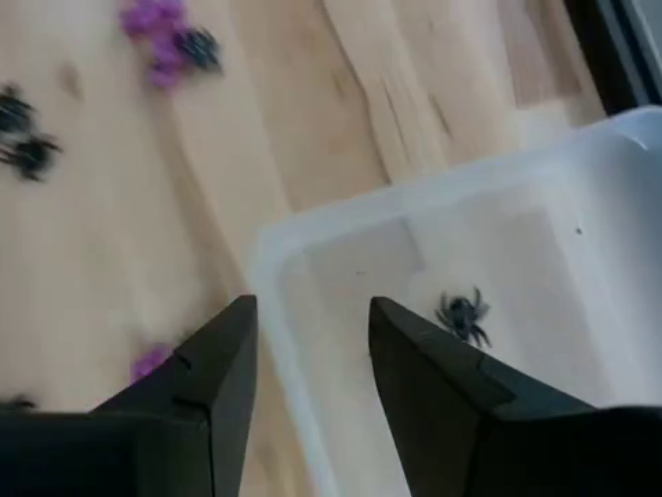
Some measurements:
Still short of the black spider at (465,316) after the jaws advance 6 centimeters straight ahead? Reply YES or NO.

YES

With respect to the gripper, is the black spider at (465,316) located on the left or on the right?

right

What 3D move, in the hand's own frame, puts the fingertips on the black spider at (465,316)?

8.3 centimeters to the right; 5.8 centimeters down; 10.4 centimeters forward

